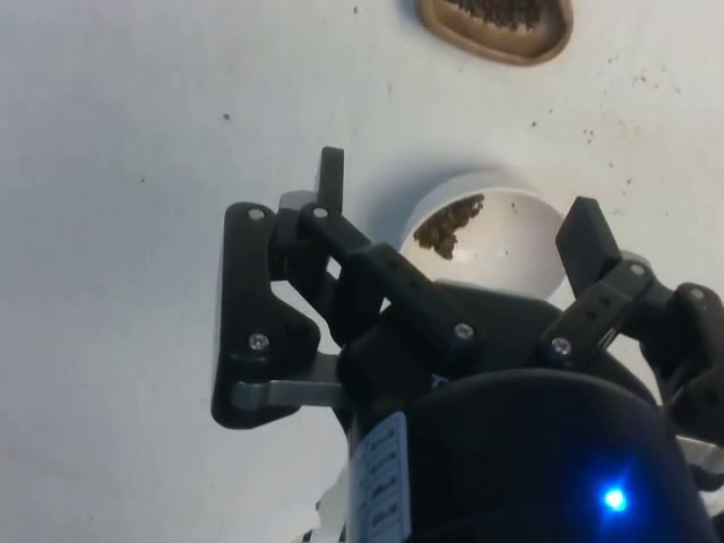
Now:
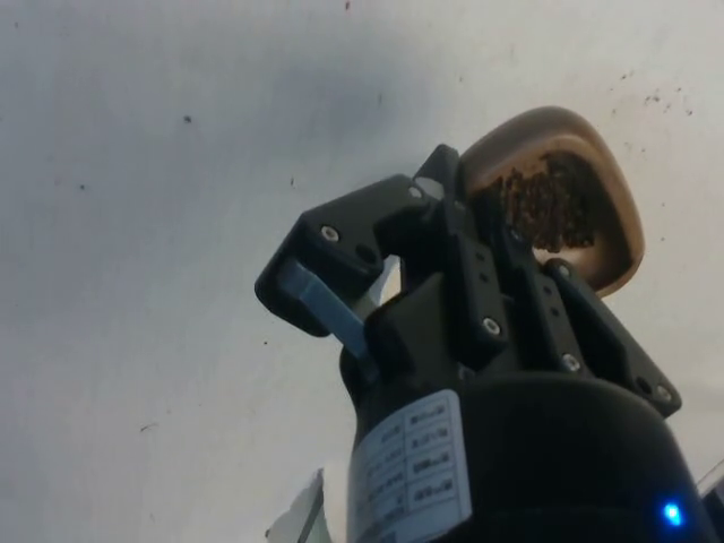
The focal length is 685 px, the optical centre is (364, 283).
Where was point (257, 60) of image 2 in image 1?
[282, 63]
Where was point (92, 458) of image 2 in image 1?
[159, 426]
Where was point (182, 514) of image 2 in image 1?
[240, 481]
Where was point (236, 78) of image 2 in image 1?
[266, 80]
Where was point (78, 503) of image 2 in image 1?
[149, 470]
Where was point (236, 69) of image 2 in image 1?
[265, 72]
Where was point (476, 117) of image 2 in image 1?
[478, 103]
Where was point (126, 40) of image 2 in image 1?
[173, 52]
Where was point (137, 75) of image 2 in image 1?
[184, 81]
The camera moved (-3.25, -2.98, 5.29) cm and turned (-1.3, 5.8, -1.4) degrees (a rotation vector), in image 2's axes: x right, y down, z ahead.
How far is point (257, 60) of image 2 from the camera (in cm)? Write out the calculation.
In image 1: (282, 63)
Lens distortion: small
Without the rotation = (282, 63) rotated by (1.3, -5.8, 1.4) degrees = (215, 39)
Shift in x = 215 - 257 = -42 px
Pixels from centre = 215 - 364 = -149 px
Depth = (focal length * move right - pixels from centre * move ahead) / shift = (685 * (-3.25) - (-149) * 5.29) / (-42) = (-2226.25 - (-788.21)) / (-42) = -1438.04 / (-42) = 34.2 cm
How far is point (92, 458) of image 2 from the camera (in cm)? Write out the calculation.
In image 1: (159, 426)
Lens distortion: small
Without the rotation = (159, 426) rotated by (1.3, -5.8, 1.4) degrees = (79, 409)
Shift in y = 409 - 458 = -49 px
Pixels from centre = 409 - 283 = 126 px
Depth = (focal length * move down - pixels from centre * move ahead) / shift = (685 * (-2.98) - 126 * 5.29) / (-49) = (-2041.3 - 666.54) / (-49) = -2707.84 / (-49) = 55.3 cm
